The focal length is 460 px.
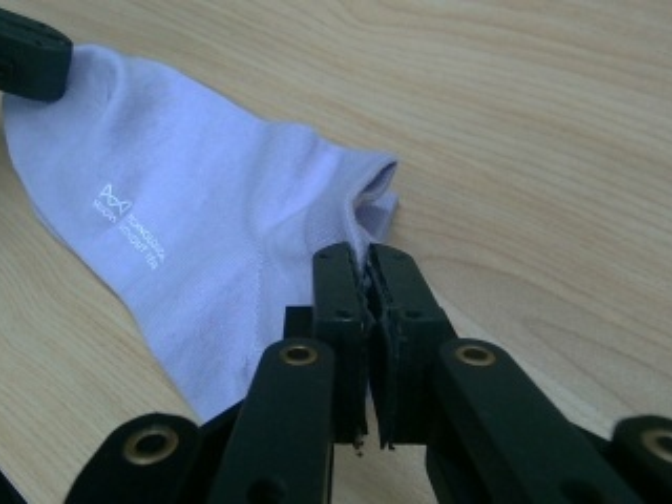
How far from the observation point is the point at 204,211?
0.168 metres

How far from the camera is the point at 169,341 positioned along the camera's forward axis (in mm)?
137

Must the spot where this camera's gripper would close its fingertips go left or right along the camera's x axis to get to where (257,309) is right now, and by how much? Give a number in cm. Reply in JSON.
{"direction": "left", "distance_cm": 2.8}

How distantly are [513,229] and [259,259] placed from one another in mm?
86

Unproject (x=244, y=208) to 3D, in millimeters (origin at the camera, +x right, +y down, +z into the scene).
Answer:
(-33, -15, 162)

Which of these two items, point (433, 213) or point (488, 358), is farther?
point (433, 213)

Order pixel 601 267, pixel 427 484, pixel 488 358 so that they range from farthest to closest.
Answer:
1. pixel 601 267
2. pixel 427 484
3. pixel 488 358

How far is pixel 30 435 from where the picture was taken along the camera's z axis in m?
0.142

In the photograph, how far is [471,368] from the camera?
0.220ft

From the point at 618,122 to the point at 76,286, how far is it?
210 millimetres

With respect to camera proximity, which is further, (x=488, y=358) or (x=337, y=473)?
(x=337, y=473)

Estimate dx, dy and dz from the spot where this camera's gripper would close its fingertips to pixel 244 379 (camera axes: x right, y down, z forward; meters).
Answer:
(-0.030, 0.029, 0.012)

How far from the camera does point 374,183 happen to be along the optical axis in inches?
5.71

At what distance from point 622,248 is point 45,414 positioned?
0.195 meters

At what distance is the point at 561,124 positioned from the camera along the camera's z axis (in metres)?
0.175

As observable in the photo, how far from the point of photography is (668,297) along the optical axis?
0.143 m

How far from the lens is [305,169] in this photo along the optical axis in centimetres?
16.0

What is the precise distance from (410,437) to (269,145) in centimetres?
12.3

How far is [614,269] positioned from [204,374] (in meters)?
0.131

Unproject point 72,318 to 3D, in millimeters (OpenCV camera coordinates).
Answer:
(-94, 24, 159)

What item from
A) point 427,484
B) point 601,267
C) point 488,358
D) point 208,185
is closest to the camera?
point 488,358

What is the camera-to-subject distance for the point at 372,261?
0.337ft

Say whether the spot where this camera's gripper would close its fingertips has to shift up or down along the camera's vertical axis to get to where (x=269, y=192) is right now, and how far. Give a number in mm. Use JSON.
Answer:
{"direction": "up", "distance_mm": 28}

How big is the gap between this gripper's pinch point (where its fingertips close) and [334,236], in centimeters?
1.6

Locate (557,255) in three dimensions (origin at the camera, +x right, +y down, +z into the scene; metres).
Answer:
(0.073, 0.001, 0.152)

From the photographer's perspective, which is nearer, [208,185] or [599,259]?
[599,259]

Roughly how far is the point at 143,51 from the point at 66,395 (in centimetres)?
16.3
